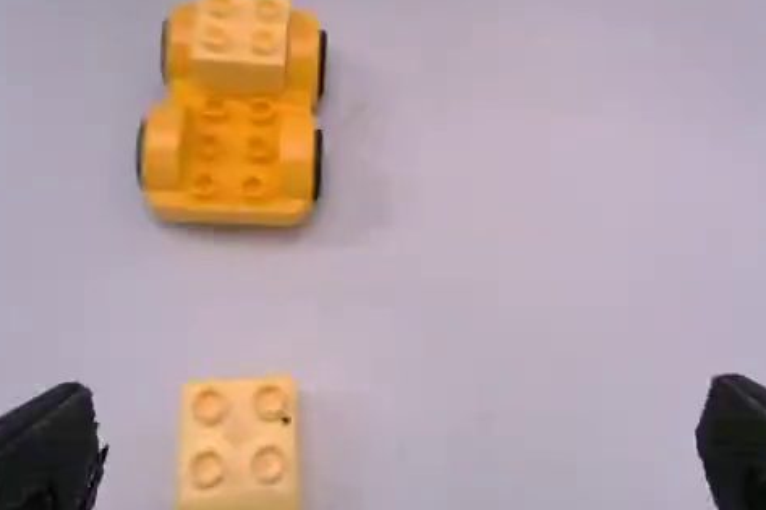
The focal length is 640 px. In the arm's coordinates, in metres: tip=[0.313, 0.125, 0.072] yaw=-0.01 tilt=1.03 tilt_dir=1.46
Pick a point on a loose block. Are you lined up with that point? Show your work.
Loose block: at (238, 468)
Going straight down, the gripper lands at: (341, 503)
Gap right in the image ≈ -0.029 m
Gap up in the image ≈ 0.006 m
Image right, in the arm's axes = (cos(yaw), sin(yaw)) = (cos(-0.01), sin(-0.01)) = (1.000, -0.010)
Image up, in the arm's axes = (-sin(yaw), cos(yaw)) = (0.010, 1.000)
Move = gap right × image right + gap up × image up = -0.029 × (1.000, -0.010) + 0.006 × (0.010, 1.000) = (-0.029, 0.006) m
Goal = tip + move = (0.313, 0.125) + (-0.029, 0.006) = (0.284, 0.131) m
Distance to move = √((-0.029)² + 0.006²) = 0.030 m
Lined up (within 0.02 m)? 0.030 ≥ 0.02, so no
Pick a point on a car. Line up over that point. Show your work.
Car: at (235, 110)
Going straight down, the gripper lands at: (341, 503)
Gap right in the image ≈ -0.045 m
Gap up in the image ≈ 0.124 m
Image right, in the arm's axes = (cos(yaw), sin(yaw)) = (cos(-0.01), sin(-0.01)) = (1.000, -0.010)
Image up, in the arm's axes = (-sin(yaw), cos(yaw)) = (0.010, 1.000)
Move = gap right × image right + gap up × image up = -0.045 × (1.000, -0.010) + 0.124 × (0.010, 1.000) = (-0.044, 0.124) m
Goal = tip + move = (0.313, 0.125) + (-0.044, 0.124) = (0.269, 0.249) m
Distance to move = √((-0.044)² + 0.124²) = 0.132 m
Lined up to begin with (within 0.02 m)? 0.132 ≥ 0.02, so no
